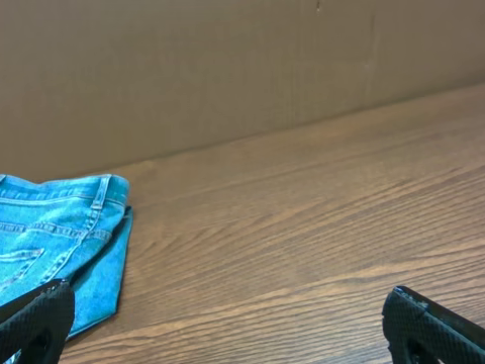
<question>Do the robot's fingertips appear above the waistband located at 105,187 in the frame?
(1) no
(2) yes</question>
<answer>(1) no</answer>
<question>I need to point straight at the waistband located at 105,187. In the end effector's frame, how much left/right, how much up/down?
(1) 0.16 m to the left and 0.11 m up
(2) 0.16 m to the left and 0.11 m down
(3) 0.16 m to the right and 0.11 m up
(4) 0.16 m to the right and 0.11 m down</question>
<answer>(2) 0.16 m to the left and 0.11 m down</answer>
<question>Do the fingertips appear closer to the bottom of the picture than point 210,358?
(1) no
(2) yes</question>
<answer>(1) no</answer>
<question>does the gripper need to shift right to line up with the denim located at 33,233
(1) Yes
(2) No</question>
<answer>(2) No</answer>
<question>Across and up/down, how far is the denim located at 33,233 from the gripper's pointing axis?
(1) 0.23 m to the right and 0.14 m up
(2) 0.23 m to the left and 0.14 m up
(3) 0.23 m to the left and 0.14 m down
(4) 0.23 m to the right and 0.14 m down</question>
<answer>(3) 0.23 m to the left and 0.14 m down</answer>
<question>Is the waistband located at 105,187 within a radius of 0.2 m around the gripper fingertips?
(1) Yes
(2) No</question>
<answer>(2) No</answer>
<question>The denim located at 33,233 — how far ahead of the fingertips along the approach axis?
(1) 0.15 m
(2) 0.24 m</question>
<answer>(2) 0.24 m</answer>
